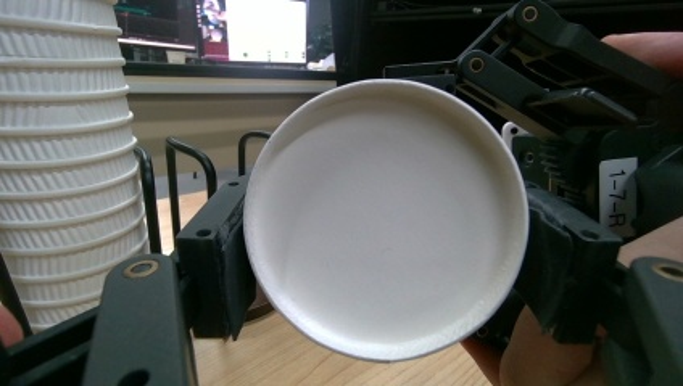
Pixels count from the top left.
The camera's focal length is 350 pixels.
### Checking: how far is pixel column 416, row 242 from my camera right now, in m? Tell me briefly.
I'd estimate 0.082 m.

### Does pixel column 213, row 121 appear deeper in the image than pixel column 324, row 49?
No

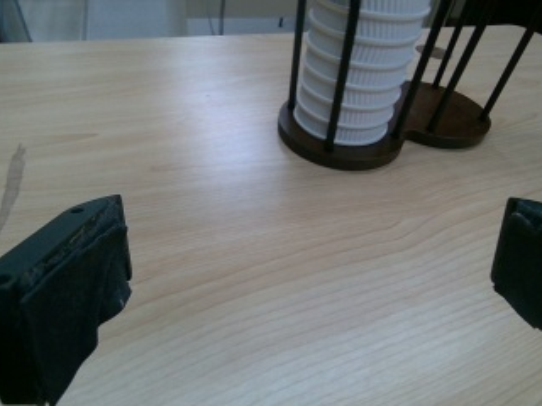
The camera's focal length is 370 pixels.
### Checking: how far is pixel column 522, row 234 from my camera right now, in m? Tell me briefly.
I'd estimate 0.079 m.

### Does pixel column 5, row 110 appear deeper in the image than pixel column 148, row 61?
No

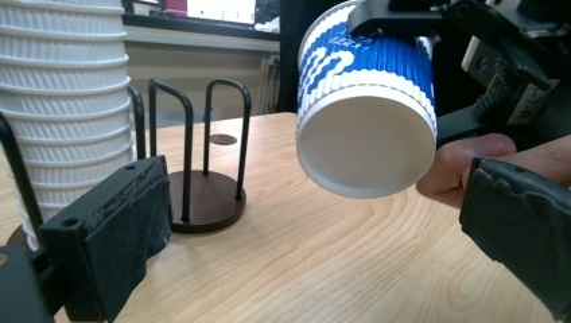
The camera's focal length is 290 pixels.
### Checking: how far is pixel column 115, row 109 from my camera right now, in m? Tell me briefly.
I'd estimate 0.193 m.

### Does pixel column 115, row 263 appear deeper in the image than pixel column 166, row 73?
No

